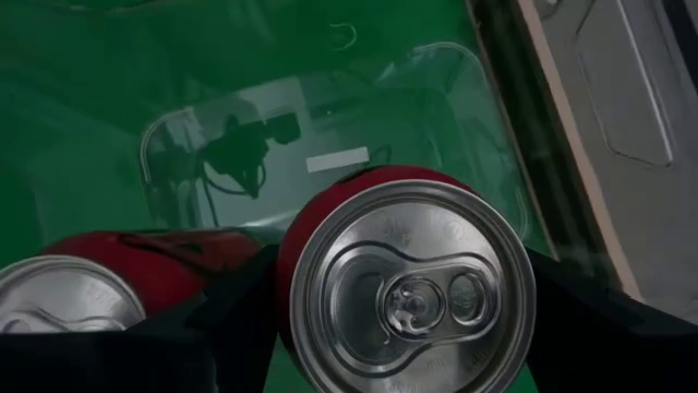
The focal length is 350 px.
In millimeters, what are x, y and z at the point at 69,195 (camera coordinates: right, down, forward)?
(-183, -1, 227)

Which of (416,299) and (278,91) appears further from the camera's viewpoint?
(278,91)

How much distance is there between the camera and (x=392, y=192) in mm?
77

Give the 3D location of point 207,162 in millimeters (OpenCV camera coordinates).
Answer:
(-93, -22, 228)

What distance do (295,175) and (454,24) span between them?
146mm

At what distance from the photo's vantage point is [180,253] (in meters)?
0.12

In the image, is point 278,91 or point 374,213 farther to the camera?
point 278,91

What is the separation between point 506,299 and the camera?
0.254 feet

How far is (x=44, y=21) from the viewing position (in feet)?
0.77

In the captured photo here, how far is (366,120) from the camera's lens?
230 mm

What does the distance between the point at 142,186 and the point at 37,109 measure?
89 millimetres

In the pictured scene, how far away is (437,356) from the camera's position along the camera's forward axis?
73 millimetres

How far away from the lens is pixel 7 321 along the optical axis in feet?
0.31

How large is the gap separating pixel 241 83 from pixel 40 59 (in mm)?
136

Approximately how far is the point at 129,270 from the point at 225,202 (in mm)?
130

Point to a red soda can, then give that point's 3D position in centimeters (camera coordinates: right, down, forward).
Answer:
(409, 288), at (1.2, 1.9, 7.5)

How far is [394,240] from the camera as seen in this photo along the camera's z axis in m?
0.08
